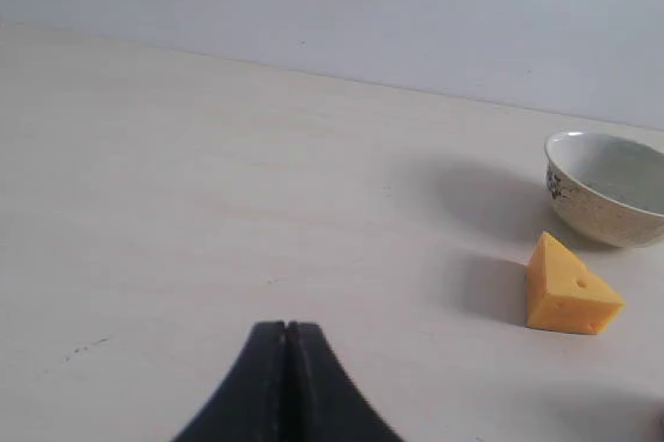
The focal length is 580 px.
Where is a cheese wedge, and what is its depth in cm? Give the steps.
Position in the image: (570, 288)
Endpoints: (532, 327), (586, 267)
Size in pixels = √((586 - 532)² + (327 - 267)²) = 81 px
Physical size ≈ 5.0 cm
Depth = focal length × physical size / size in pixels = 580 × 5.0 / 81 = 35.8 cm
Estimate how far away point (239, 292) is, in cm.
37.0
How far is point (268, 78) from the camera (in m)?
0.651
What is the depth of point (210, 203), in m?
0.444
